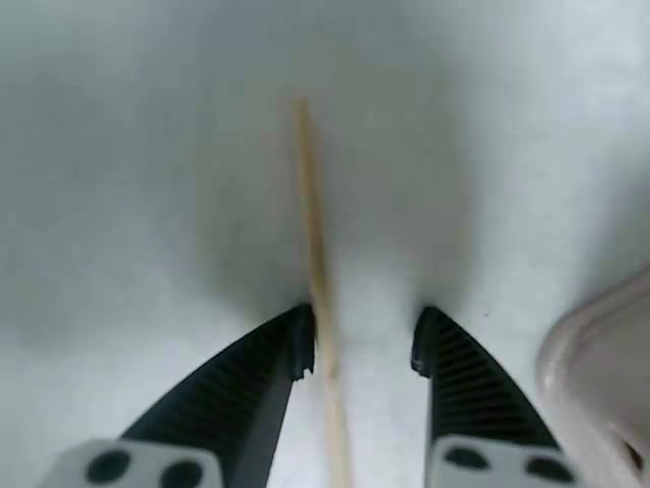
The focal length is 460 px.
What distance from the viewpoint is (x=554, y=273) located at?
0.120 metres

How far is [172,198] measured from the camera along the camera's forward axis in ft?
0.358

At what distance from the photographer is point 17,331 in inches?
4.54

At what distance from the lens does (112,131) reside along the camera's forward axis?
10.4cm

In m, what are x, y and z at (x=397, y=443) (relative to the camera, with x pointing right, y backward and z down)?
(0.018, -0.131, 0.057)

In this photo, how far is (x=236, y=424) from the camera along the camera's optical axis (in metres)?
0.086

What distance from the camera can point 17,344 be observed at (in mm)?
116

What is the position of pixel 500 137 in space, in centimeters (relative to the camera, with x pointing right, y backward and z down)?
(4.0, -11.0, -2.6)

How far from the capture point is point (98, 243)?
0.363ft

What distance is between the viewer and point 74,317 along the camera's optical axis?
115 millimetres

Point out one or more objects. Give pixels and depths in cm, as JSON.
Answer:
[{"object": "single wooden chopstick", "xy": [313, 234], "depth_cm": 11.3}]

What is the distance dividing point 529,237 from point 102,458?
0.340 feet

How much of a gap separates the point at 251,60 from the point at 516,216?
74 mm

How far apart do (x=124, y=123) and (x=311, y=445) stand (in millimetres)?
97

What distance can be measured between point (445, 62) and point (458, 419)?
0.077m
